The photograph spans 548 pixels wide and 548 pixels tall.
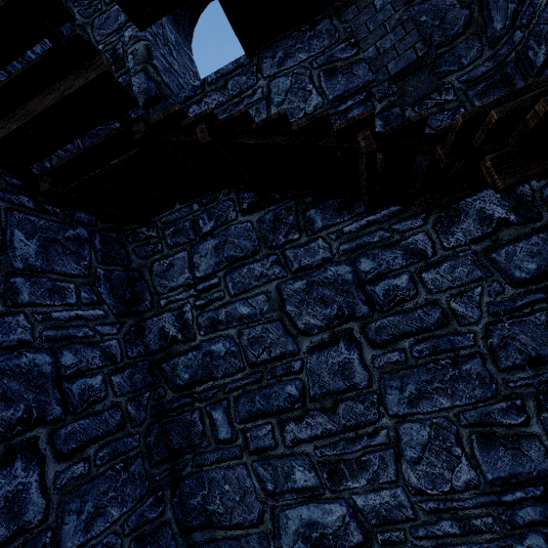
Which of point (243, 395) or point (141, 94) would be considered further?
point (141, 94)

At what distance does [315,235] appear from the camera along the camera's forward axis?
430 centimetres

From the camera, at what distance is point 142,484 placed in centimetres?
409

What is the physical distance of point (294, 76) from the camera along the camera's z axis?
461 centimetres

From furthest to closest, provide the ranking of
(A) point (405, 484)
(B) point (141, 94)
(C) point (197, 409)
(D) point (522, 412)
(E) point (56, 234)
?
(B) point (141, 94) → (C) point (197, 409) → (E) point (56, 234) → (A) point (405, 484) → (D) point (522, 412)

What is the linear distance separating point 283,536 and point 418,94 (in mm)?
5949

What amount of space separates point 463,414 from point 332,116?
413 cm

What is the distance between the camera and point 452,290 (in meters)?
3.75

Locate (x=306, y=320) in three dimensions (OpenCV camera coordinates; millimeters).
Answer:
(435, 625, 4235)

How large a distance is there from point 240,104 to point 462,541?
20.7 feet

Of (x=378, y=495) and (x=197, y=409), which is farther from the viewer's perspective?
(x=197, y=409)

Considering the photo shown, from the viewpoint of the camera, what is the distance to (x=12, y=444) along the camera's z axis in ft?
9.65

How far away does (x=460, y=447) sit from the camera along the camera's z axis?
11.8ft

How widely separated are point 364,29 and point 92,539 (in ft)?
23.1

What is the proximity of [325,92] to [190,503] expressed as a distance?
240 inches

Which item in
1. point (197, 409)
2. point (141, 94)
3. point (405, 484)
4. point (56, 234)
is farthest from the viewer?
point (141, 94)

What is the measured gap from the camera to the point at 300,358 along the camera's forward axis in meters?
4.21

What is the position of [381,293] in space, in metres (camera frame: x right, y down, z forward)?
(1.37, 0.24, 3.98)

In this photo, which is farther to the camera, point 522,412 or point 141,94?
point 141,94

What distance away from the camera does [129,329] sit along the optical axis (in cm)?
472

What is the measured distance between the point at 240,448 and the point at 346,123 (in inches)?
165

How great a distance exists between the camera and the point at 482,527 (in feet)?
11.4

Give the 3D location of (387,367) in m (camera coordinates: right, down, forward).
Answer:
(1.40, 1.15, 3.89)
